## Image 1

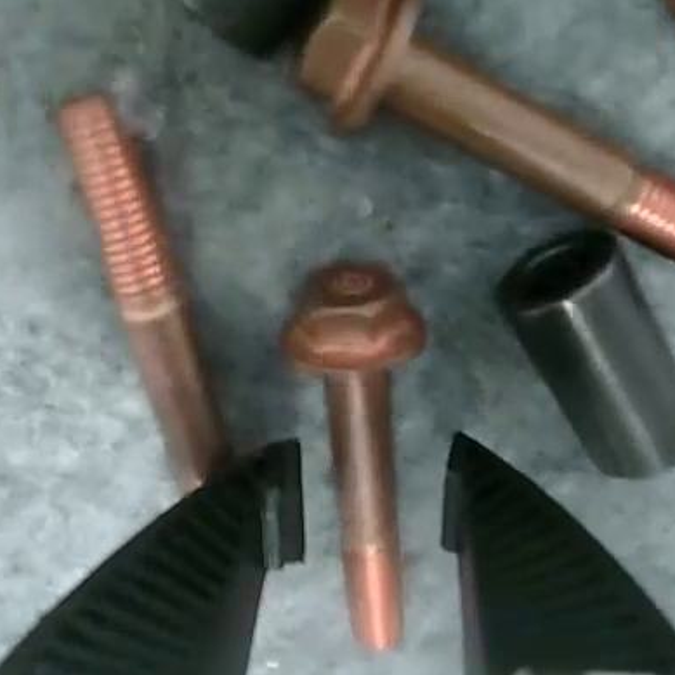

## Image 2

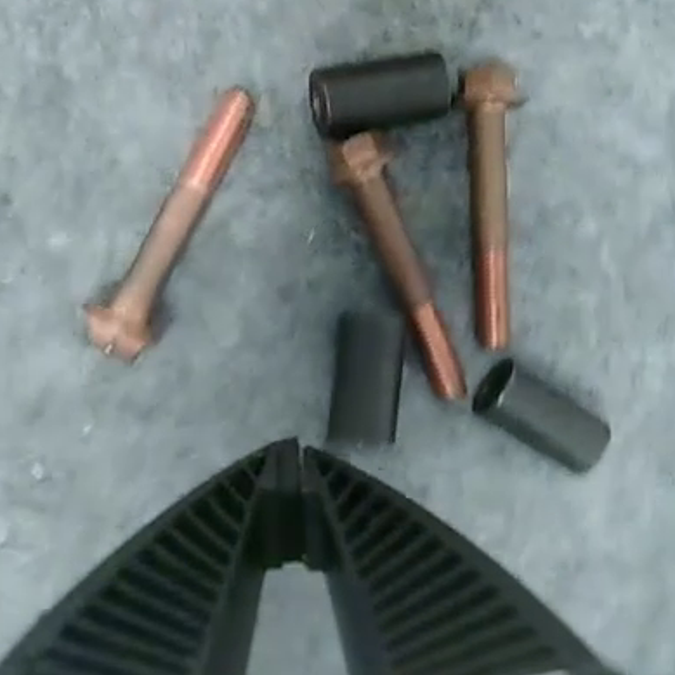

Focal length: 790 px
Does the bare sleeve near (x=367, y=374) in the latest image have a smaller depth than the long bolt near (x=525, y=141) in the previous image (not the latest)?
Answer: Nope.
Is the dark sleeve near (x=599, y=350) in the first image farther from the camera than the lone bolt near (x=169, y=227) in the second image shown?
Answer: Nope.
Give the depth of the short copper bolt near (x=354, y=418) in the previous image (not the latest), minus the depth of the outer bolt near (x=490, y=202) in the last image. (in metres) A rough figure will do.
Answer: -0.07 meters.
